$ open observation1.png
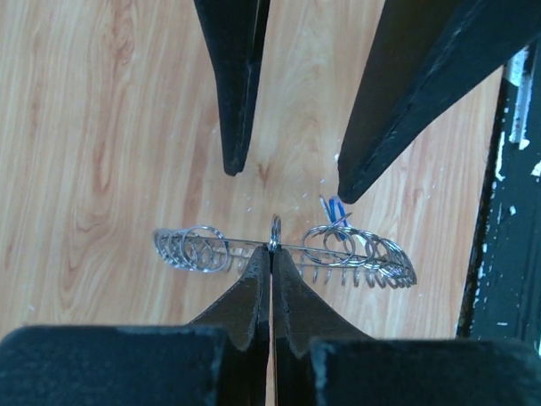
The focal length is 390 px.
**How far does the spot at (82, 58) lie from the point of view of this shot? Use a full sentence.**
In this image, the depth of the spot at (82, 58) is roughly 38.6 centimeters.

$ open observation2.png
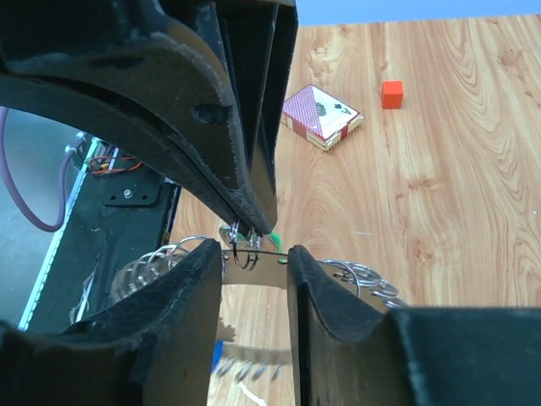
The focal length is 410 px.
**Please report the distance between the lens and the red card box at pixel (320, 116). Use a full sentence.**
The distance between the lens and the red card box at pixel (320, 116) is 52.5 centimeters.

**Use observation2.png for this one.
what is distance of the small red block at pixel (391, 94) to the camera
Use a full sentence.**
The camera is separated from the small red block at pixel (391, 94) by 53.2 centimeters.

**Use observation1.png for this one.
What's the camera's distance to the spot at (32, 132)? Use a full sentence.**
The camera sees the spot at (32, 132) at a depth of 38.8 centimeters.

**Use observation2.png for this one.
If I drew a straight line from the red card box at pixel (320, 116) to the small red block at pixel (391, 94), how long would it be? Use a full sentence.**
A string stretched from the red card box at pixel (320, 116) to the small red block at pixel (391, 94) would measure 9.7 centimeters.

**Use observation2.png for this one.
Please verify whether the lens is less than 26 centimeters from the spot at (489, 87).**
No.

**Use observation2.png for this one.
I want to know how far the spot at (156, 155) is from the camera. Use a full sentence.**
The estimated depth of the spot at (156, 155) from the camera is 10.7 centimeters.

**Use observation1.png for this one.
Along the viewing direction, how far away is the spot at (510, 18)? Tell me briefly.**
The depth at the spot at (510, 18) is 6.8 centimeters.

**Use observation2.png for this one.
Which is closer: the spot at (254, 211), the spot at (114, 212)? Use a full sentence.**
Comparing how far the spot at (254, 211) and the spot at (114, 212) are from the camera, the nearer is the spot at (254, 211).

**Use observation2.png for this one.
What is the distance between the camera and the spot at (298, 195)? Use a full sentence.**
The distance between the lens and the spot at (298, 195) is 48.4 centimeters.

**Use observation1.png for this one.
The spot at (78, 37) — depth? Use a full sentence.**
Along the camera's viewing axis, the spot at (78, 37) is 38.7 centimeters out.

